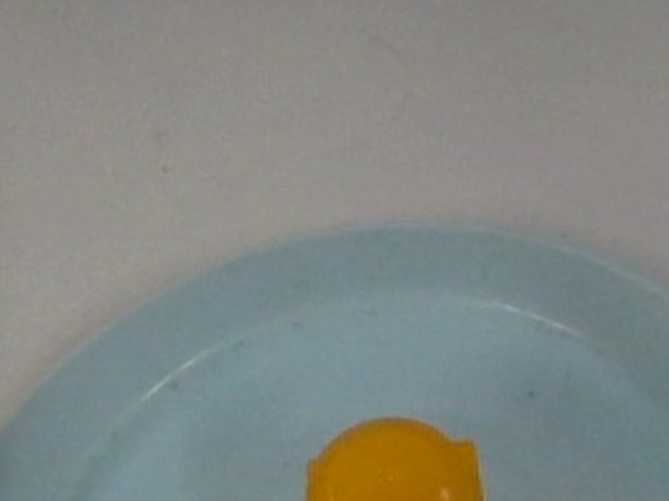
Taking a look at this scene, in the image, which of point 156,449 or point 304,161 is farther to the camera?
point 304,161

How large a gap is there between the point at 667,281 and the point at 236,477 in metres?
0.111

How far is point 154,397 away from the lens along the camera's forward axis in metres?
0.234

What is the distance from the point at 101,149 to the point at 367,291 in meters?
0.099

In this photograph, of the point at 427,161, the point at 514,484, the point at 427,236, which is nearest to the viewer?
the point at 514,484

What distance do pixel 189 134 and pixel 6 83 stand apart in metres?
0.064

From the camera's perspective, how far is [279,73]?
0.310m

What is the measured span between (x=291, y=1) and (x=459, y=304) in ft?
0.451

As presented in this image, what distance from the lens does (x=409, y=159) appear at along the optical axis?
0.280m

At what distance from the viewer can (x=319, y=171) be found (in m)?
0.280

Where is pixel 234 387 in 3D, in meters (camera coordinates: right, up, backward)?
(-0.022, -0.031, -0.233)

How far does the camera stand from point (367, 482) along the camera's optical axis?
0.154 meters

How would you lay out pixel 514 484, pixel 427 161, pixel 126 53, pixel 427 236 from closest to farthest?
pixel 514 484
pixel 427 236
pixel 427 161
pixel 126 53

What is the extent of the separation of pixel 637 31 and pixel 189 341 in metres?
0.163

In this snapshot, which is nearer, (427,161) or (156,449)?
(156,449)

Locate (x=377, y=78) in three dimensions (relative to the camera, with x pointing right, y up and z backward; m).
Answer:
(0.013, 0.049, -0.303)

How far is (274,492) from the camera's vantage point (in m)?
0.216

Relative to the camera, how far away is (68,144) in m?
0.302

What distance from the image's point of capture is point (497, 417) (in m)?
0.219

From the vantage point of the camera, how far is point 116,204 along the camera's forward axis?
28.3cm

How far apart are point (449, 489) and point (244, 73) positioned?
18.6 cm

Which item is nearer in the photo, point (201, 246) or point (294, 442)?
point (294, 442)

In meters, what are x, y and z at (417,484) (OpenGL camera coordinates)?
(0.012, -0.036, -0.153)
